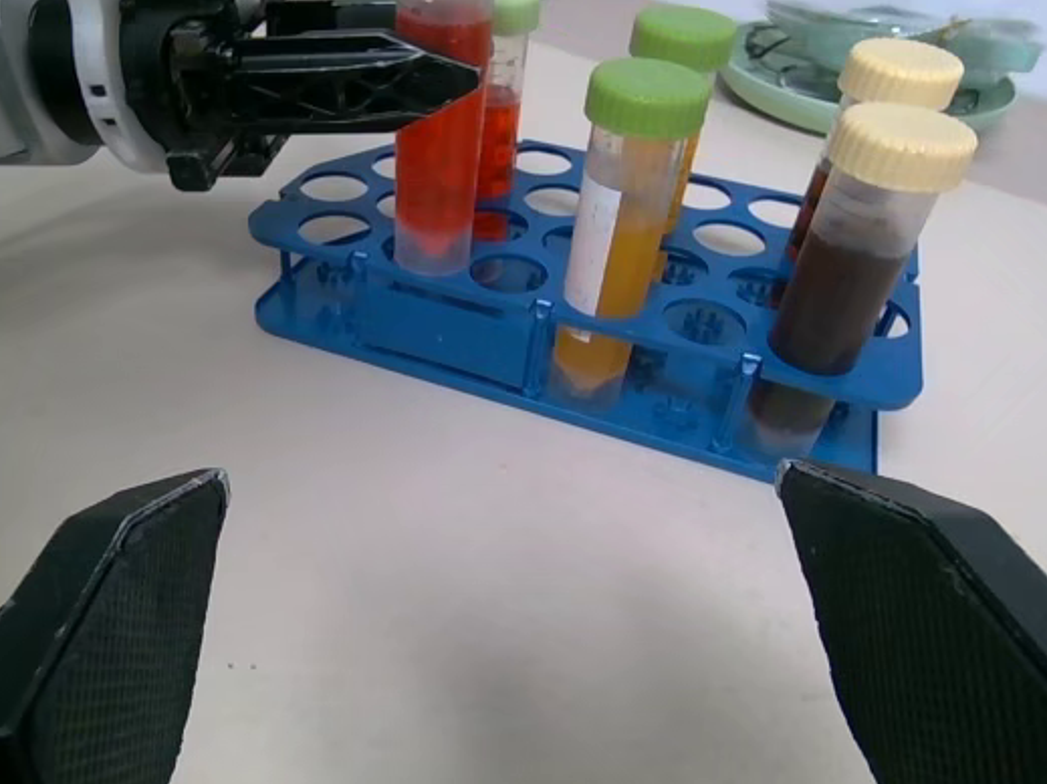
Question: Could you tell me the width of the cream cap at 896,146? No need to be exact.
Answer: around 3 centimetres

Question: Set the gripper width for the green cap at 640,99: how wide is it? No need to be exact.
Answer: around 3 centimetres

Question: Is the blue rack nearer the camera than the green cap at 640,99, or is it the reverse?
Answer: the green cap

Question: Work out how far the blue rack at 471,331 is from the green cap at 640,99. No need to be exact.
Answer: around 9 centimetres

